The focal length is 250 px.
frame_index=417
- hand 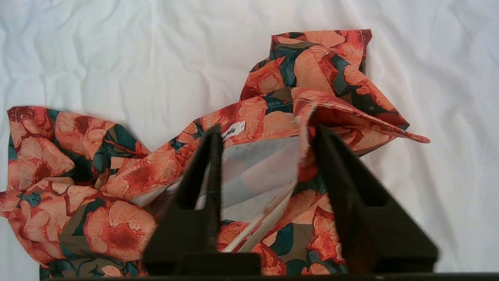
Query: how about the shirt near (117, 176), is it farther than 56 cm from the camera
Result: no
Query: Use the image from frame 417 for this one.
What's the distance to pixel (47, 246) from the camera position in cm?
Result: 31.5 cm
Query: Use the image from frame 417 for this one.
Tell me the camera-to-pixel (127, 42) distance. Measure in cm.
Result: 33.8 cm
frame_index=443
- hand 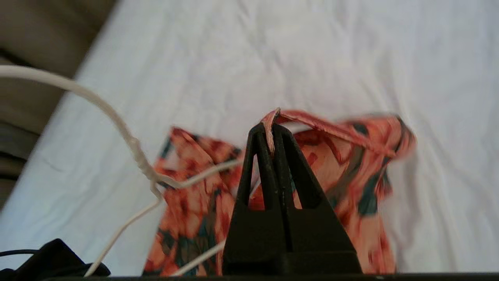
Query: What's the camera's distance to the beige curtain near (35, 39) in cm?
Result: 106.2 cm
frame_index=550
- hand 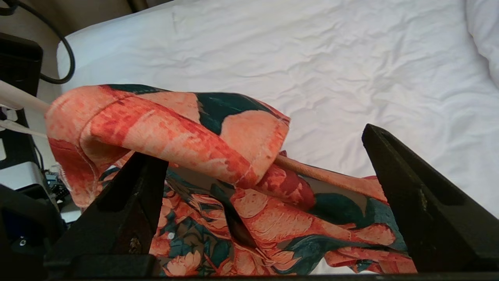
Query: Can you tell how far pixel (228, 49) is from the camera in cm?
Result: 67.1 cm
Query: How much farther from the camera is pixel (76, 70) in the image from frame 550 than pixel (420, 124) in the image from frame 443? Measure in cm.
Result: 15.2 cm
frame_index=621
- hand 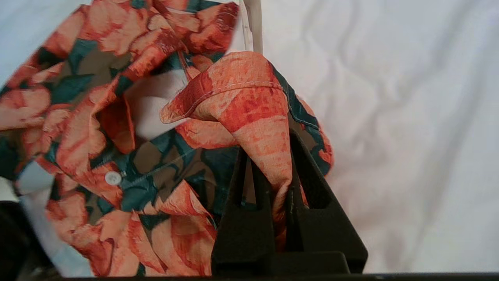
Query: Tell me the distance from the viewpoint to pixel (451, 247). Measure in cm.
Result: 20.9 cm
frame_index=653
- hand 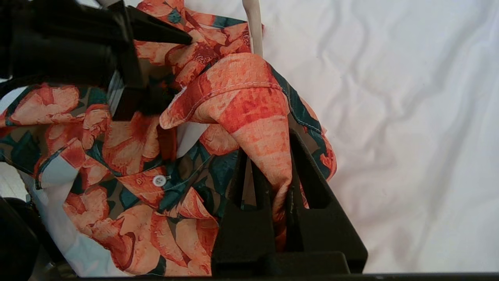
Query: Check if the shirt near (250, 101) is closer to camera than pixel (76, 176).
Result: yes
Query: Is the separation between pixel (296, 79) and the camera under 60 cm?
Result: yes
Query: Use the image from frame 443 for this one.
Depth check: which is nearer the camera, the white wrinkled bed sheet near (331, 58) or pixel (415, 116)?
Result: pixel (415, 116)
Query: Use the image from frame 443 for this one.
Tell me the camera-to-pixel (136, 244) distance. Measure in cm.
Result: 50.0 cm
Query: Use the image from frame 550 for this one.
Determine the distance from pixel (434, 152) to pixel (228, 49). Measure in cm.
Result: 57.0 cm
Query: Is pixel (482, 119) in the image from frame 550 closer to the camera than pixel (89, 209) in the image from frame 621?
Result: no
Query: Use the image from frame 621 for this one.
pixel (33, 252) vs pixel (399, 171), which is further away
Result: pixel (33, 252)
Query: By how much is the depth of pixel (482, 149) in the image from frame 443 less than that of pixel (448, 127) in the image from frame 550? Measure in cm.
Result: 19.5 cm
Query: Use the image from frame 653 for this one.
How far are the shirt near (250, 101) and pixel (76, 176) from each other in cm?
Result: 32.5 cm
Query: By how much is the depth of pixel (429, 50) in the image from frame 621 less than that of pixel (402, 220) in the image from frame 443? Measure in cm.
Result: 17.2 cm
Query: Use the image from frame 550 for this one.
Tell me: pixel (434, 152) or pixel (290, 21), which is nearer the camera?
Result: pixel (434, 152)
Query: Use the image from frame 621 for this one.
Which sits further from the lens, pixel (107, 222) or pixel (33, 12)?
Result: pixel (33, 12)
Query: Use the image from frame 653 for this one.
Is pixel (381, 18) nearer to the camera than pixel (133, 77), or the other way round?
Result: pixel (133, 77)
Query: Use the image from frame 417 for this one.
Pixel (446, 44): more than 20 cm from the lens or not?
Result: yes
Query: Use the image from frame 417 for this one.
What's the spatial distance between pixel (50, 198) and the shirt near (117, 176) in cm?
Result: 8.1 cm
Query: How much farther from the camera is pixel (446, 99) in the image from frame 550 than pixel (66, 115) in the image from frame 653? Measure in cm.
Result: 31.4 cm
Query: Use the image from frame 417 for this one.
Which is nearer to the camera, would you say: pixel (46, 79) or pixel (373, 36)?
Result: pixel (373, 36)
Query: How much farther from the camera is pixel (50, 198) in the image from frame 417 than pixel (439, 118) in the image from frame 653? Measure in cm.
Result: 4.5 cm
